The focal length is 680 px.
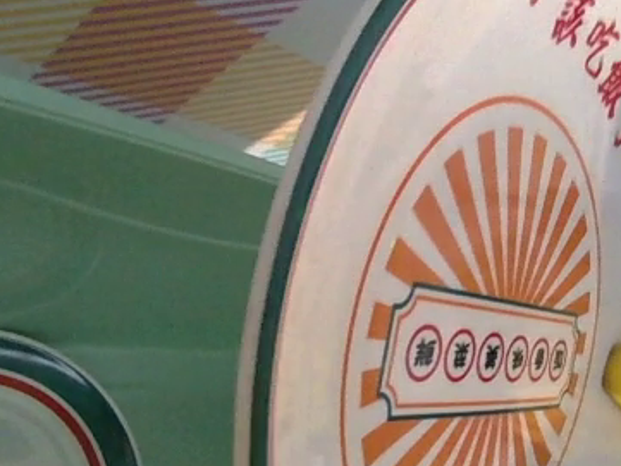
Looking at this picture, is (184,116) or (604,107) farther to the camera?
(184,116)

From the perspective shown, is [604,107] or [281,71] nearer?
[604,107]

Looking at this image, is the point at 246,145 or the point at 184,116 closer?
the point at 184,116

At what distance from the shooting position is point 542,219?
15.6 cm

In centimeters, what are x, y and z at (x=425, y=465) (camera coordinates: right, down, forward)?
(2.3, 4.7, 13.3)

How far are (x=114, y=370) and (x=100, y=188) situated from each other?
0.617 ft

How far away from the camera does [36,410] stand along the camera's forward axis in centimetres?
37.2

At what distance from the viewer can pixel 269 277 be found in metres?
0.091

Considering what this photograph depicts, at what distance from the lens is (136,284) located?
371mm

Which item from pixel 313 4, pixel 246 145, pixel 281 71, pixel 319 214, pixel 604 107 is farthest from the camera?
pixel 246 145

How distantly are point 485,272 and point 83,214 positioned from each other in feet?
0.667

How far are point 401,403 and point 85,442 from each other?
12.14 inches

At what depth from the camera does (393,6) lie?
0.332 ft

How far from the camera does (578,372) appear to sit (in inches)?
7.22

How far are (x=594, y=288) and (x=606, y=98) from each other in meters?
0.053

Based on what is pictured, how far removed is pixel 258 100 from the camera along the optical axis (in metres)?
0.465

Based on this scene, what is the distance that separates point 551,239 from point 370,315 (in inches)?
2.75

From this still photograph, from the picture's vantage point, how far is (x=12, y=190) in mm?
269

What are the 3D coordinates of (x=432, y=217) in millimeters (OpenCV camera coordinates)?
(23, -3, 124)

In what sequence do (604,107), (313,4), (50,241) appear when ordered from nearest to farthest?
(604,107), (50,241), (313,4)

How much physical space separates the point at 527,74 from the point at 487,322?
0.053 metres

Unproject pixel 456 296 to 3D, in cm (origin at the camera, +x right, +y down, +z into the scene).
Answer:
(3.0, 1.3, 13.5)

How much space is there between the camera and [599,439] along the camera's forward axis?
0.628 feet
